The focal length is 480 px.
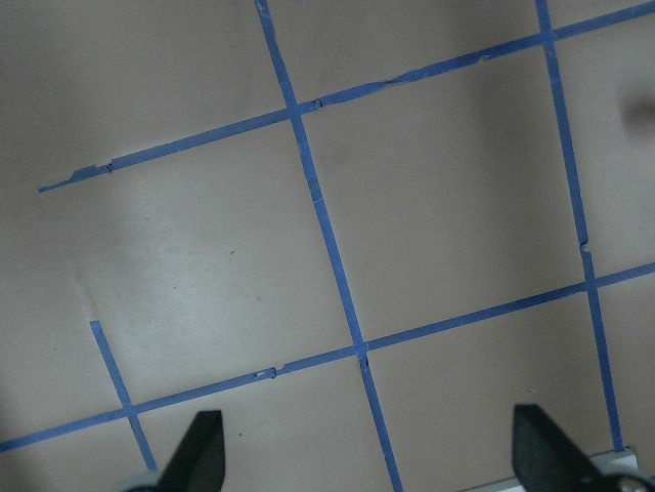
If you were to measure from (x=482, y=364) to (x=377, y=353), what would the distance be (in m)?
0.111

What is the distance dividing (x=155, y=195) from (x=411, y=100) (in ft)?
0.840

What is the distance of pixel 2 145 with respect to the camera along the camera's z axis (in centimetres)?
43.8

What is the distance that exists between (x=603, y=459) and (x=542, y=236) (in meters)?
0.261

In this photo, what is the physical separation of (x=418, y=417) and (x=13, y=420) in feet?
1.395

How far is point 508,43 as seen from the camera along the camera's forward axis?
0.429m

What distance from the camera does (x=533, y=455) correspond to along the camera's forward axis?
0.130 metres

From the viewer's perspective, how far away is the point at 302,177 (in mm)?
450

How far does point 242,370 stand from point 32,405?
0.223m

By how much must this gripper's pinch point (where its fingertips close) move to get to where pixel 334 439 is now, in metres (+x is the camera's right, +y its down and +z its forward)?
(-0.006, 0.147, 0.346)

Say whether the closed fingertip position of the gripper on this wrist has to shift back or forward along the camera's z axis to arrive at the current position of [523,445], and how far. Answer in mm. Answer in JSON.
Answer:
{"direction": "back", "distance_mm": 23}

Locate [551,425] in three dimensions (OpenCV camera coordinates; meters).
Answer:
(0.060, 0.048, 0.129)

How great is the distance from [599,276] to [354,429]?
0.971 feet

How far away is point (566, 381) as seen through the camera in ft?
1.636

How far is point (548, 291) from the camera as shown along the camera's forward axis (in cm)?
47.9

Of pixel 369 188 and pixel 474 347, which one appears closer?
pixel 369 188

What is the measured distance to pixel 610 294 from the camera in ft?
1.575

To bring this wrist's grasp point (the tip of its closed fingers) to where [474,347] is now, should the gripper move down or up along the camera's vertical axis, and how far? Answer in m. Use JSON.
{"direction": "down", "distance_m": 0.046}

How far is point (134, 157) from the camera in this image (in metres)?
0.443

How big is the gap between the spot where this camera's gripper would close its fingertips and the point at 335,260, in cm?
31.0

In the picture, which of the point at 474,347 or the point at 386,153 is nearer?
the point at 386,153

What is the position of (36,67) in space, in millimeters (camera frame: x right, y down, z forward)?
(-263, -162, 425)

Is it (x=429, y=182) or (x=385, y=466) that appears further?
(x=385, y=466)

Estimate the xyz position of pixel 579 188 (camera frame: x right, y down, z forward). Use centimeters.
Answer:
(24.2, -5.7, 45.8)

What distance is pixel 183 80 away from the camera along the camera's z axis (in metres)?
0.429
